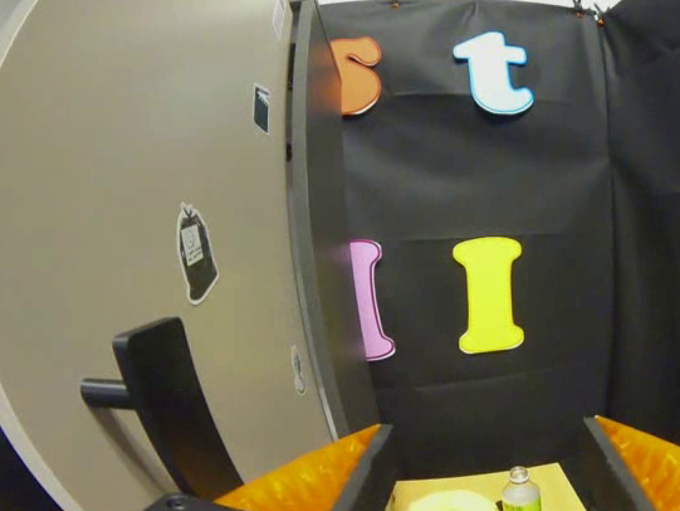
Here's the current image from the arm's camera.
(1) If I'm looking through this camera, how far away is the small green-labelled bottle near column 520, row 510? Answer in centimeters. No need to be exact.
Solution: about 46 cm
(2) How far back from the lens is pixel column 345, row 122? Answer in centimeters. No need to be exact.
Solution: about 96 cm
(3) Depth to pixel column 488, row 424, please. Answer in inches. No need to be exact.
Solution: about 37 in
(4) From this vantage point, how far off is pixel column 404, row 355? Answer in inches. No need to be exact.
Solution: about 38 in
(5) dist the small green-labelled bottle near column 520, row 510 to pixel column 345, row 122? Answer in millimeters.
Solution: about 974 mm
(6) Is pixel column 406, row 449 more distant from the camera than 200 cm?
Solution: no
